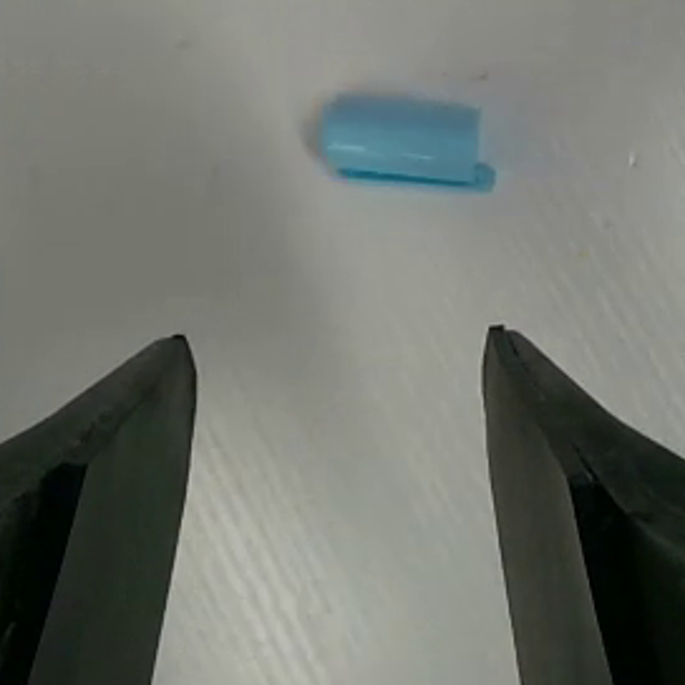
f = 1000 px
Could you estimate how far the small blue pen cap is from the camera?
approx. 25.2 cm

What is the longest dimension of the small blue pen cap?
approx. 4.1 cm

